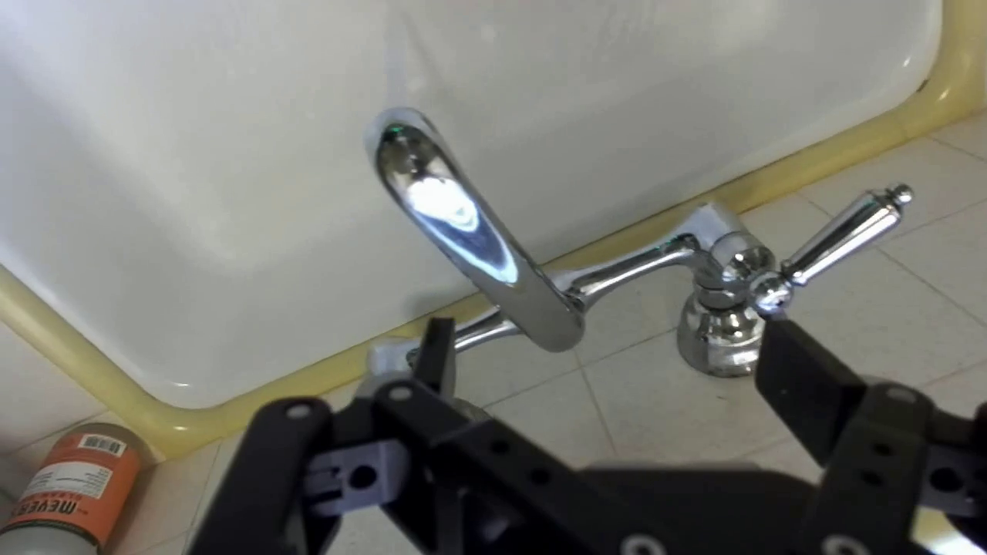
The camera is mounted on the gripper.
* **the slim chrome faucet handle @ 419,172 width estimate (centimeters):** 2.5
